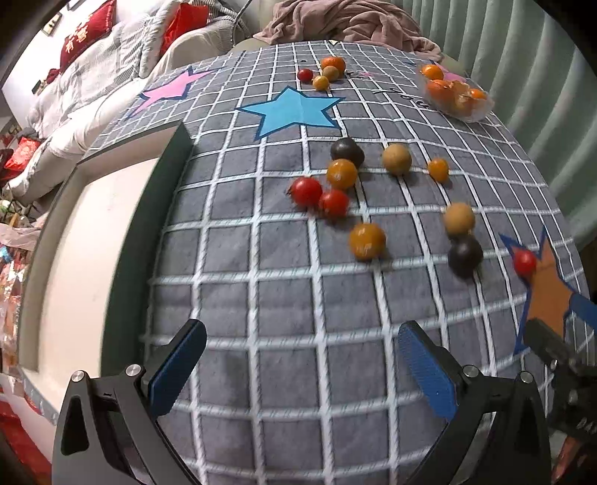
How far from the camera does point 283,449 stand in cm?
9.6

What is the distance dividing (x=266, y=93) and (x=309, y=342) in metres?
0.305

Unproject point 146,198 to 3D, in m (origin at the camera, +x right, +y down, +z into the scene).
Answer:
(-0.114, -0.042, 0.138)

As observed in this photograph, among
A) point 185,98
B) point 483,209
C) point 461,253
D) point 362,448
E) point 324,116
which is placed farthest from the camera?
point 185,98

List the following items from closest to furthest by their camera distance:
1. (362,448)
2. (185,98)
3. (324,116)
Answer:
(362,448) < (324,116) < (185,98)

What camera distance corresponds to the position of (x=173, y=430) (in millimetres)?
99

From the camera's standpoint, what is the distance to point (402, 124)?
0.210 meters

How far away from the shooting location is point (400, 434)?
3.74 inches

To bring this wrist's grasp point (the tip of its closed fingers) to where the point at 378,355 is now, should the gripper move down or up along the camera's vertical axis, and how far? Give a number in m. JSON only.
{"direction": "down", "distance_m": 0.023}

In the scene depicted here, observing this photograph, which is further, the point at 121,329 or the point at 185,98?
the point at 185,98

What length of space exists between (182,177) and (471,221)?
0.802 feet

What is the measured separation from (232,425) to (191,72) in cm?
61.7

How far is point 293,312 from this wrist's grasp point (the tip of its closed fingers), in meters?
0.005

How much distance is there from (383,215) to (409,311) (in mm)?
71

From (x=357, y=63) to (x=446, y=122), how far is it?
0.222 metres

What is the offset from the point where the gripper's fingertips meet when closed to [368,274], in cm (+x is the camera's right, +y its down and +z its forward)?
(4.2, -2.3, 0.9)

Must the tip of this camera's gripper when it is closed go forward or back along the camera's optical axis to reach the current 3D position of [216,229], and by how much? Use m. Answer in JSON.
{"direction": "forward", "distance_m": 0.029}

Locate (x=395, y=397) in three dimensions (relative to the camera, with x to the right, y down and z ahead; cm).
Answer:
(5.5, 8.2, 10.6)

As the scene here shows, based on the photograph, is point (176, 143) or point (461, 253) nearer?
point (461, 253)

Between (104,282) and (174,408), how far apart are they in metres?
0.121

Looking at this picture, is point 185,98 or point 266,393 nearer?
point 266,393

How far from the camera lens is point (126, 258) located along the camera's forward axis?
0.386ft

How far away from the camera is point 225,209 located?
0.167 metres

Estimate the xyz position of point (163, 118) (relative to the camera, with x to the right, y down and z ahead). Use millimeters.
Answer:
(-207, -206, 257)

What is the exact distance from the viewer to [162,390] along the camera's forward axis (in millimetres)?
60

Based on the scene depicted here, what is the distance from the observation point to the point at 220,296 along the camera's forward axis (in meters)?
0.138

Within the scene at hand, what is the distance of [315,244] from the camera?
15.1 cm
